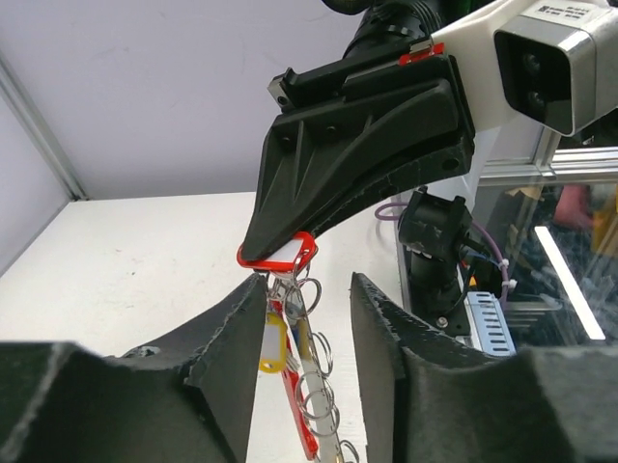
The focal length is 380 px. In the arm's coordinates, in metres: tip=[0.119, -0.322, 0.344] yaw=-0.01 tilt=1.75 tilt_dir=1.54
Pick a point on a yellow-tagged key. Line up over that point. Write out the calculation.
Yellow-tagged key: pixel (273, 354)
Going straight down, the gripper lands at: (327, 374)
Gap right in the picture: about -0.027 m
Gap up in the picture: about 0.009 m
Picture right, in the arm's axes = (cos(yaw), sin(yaw)) = (cos(-0.01), sin(-0.01)) = (1.000, -0.010)
Picture up, in the arm's axes = (-sin(yaw), cos(yaw)) = (0.010, 1.000)
Move = gap right * picture right + gap up * picture up = -0.027 * (1.000, -0.010) + 0.009 * (0.010, 1.000) = (-0.027, 0.009) m
New position = tip + move = (0.119, -0.322) + (-0.027, 0.009) = (0.092, -0.313) m
Length of the move = sqrt((-0.027)^2 + 0.009^2) = 0.028 m
Already lined up (within 0.02 m)? 0.028 >= 0.02, so no
